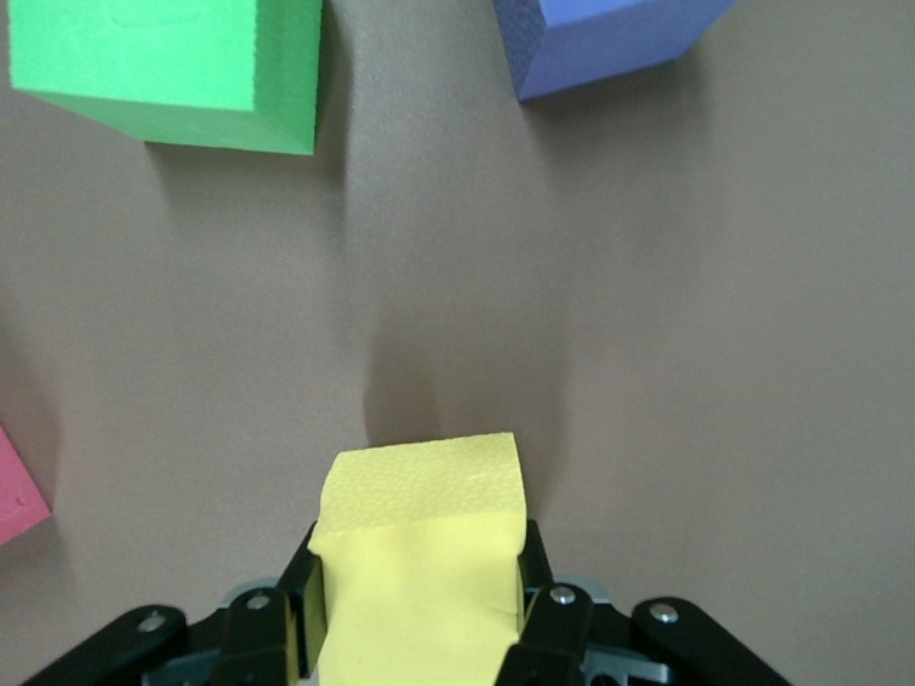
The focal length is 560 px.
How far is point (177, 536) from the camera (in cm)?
21.7
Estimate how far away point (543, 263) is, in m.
0.205
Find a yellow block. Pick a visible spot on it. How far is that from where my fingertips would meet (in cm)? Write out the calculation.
Where the fingertips would meet: pixel (424, 546), depth ≈ 16.4 cm
Yellow block: pixel (418, 539), depth ≈ 13.2 cm
Ahead = object depth − fingertip depth = 13.2 − 16.4 = -3.2 cm
Right of the fingertips ≈ 0.1 cm
Down from the fingertips ≈ -1.3 cm
Distance = √(ahead² + right² + down²) = √((-3.2)² + 0.1² + (-1.3)²) = 3.5 cm
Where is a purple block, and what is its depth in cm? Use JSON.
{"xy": [564, 43], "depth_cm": 15.1}
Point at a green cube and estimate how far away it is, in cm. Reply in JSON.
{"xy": [186, 72], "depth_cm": 13.7}
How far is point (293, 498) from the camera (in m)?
0.216
